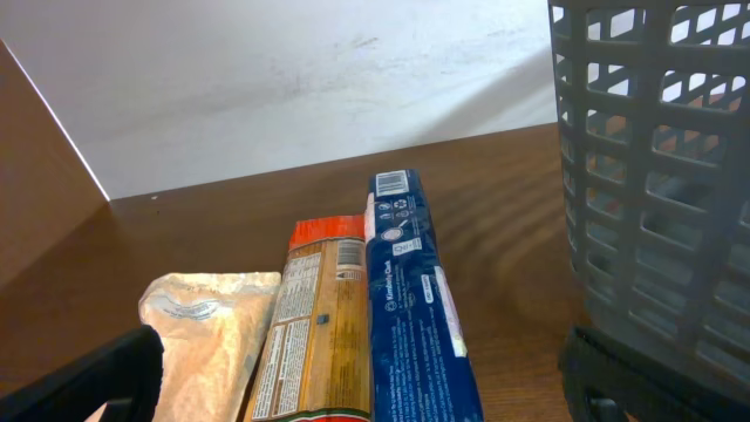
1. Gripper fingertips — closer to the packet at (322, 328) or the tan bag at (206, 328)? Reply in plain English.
The packet sits closer.
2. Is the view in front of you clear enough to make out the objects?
Yes, clear and adequately lit.
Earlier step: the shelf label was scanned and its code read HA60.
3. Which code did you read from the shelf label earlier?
HA60
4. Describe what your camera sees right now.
Three packaged items lie side by side on a dark brown wooden surface, with a grey plastic basket with openings in its sides standing to the right. A pale wall is behind them, and the dark tips of the gripper show at the lower left and lower right edges.
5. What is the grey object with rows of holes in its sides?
It is a grey plastic basket.
